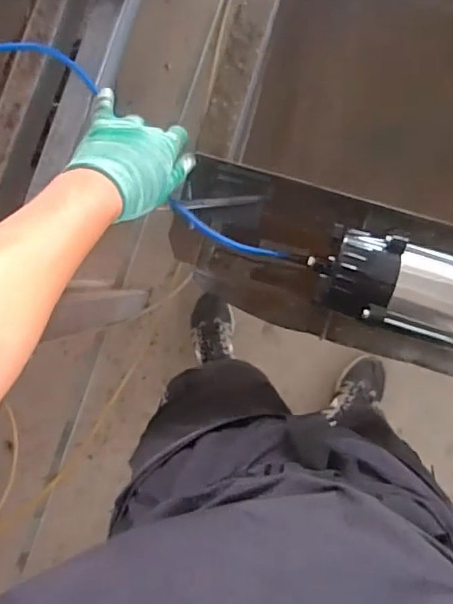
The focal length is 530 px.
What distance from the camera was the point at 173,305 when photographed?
4.607 feet

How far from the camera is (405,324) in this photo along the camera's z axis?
1.703 ft

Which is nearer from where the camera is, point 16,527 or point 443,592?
point 443,592

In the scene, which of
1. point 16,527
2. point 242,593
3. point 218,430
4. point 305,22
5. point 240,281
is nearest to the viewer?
point 242,593

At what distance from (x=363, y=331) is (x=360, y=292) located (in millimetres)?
95

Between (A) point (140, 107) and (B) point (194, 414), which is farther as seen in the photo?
(A) point (140, 107)

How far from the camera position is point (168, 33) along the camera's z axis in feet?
4.409

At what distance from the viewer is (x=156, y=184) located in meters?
0.507

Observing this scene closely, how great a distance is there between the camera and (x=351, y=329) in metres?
0.594

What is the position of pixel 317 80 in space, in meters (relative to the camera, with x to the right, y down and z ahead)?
(0.144, -0.350, 0.809)

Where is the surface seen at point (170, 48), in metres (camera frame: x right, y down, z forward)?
(-0.149, -0.680, 1.362)

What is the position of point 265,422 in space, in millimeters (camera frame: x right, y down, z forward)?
(37, 112, 523)

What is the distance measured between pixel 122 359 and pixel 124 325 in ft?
0.290

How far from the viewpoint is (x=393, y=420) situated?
1.359 meters

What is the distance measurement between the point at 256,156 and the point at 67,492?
946 mm

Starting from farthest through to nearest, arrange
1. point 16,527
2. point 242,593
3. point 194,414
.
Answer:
1. point 16,527
2. point 194,414
3. point 242,593

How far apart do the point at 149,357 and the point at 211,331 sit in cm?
20.6

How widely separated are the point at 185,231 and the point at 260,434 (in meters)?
0.237

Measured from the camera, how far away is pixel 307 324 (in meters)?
0.603

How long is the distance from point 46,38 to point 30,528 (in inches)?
43.13

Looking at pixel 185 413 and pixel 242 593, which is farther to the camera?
pixel 185 413

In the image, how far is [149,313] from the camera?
1.395 m

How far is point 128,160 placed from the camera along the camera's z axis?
0.486 metres
